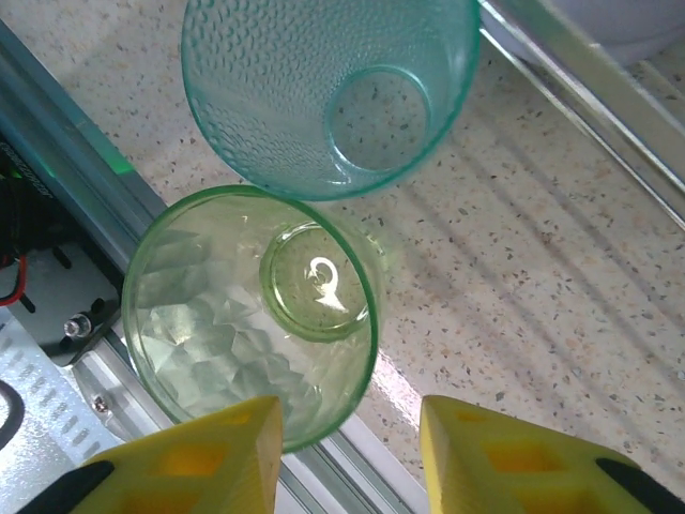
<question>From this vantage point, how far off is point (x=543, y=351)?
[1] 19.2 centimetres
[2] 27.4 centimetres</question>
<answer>[1]</answer>
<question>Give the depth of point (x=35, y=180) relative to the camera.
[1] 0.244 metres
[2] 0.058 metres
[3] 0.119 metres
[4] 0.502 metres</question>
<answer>[1]</answer>
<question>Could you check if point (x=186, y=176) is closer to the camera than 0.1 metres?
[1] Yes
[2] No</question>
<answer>[2]</answer>
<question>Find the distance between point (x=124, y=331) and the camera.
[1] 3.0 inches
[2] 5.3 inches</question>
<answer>[2]</answer>
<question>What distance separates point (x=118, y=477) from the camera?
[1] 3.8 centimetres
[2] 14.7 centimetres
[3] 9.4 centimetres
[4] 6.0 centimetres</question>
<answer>[4]</answer>
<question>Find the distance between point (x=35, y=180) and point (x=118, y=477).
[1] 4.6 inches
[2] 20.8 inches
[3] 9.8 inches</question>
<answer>[3]</answer>
